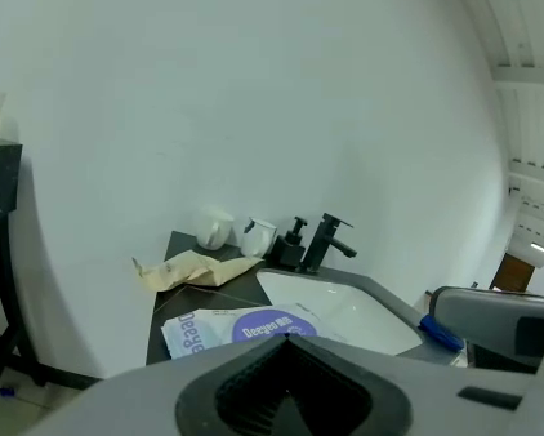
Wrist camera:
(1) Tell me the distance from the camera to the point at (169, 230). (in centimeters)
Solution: 43.6 cm.
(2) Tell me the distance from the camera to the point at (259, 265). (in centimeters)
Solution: 45.7 cm.
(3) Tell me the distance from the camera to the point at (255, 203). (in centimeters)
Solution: 50.0 cm.
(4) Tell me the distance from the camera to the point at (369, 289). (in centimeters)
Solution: 62.3 cm.
